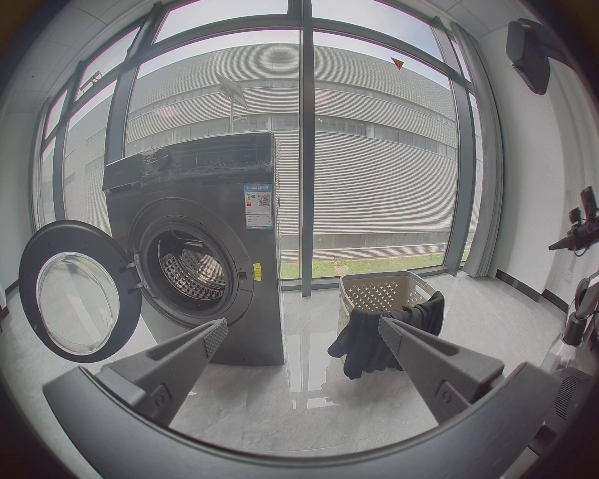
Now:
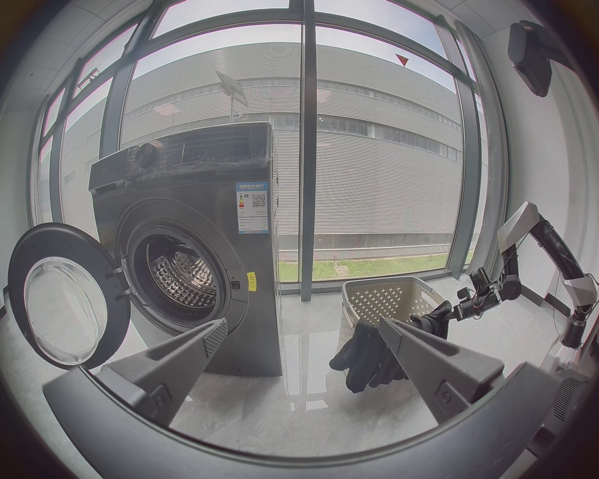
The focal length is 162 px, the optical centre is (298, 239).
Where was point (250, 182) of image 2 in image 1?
[256, 184]
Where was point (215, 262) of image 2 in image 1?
[224, 254]
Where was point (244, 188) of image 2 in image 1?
[251, 189]
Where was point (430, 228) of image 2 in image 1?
[425, 225]
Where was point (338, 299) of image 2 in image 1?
[336, 294]
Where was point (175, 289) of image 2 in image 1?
[182, 284]
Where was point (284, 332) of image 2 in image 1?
[285, 325]
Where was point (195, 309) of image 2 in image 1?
[203, 301]
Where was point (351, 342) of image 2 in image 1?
[347, 328]
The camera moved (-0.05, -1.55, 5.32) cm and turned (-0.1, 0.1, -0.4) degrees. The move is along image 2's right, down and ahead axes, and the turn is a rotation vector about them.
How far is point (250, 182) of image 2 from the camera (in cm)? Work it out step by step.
Same point in image 1: (256, 184)
Lens distortion: small
With the camera's turn undone = (256, 184) rotated by (0.1, -0.1, 0.4) degrees = (256, 183)
Parallax in x = 256 - 250 = 6 px, too small to triangulate
Estimated depth: about 31.2 cm
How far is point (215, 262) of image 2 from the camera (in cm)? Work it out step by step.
Same point in image 1: (224, 254)
Lens distortion: too large to triangulate
Estimated depth: about 36.8 cm
